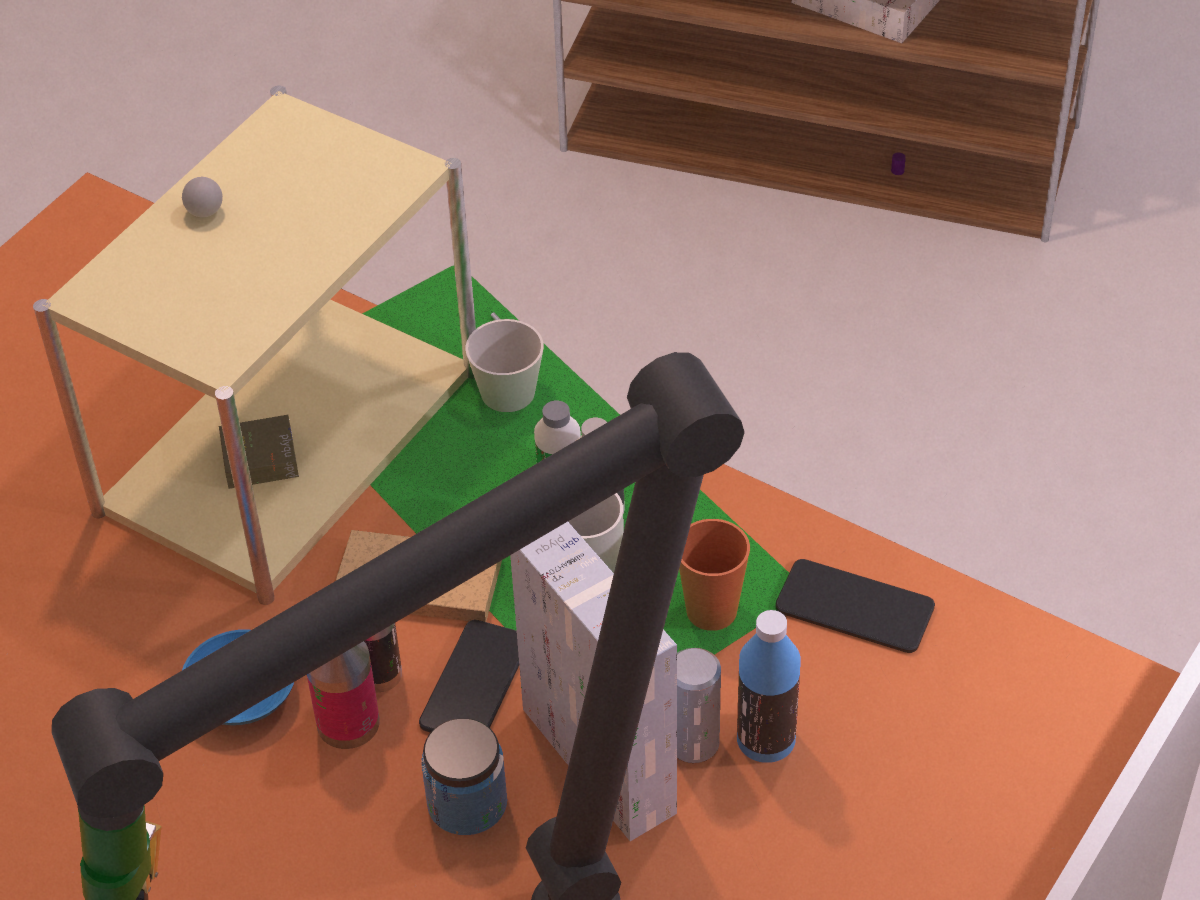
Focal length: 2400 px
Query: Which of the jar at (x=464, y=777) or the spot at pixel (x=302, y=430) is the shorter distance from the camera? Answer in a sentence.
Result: Measured from the camera, the closer of the jar at (x=464, y=777) and the spot at pixel (x=302, y=430) is the jar at (x=464, y=777).
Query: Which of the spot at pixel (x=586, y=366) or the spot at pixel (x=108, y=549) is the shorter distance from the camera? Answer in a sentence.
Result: Measured from the camera, the closer of the spot at pixel (x=586, y=366) and the spot at pixel (x=108, y=549) is the spot at pixel (x=108, y=549).
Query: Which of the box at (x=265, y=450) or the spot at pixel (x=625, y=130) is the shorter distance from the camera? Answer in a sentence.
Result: Measured from the camera, the closer of the box at (x=265, y=450) and the spot at pixel (x=625, y=130) is the box at (x=265, y=450).
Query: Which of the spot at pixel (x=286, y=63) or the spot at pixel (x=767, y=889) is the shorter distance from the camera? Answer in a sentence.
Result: Measured from the camera, the closer of the spot at pixel (x=286, y=63) and the spot at pixel (x=767, y=889) is the spot at pixel (x=767, y=889).
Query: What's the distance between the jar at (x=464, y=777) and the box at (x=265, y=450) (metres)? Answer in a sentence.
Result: From the jar at (x=464, y=777) to the box at (x=265, y=450) it is 0.54m.
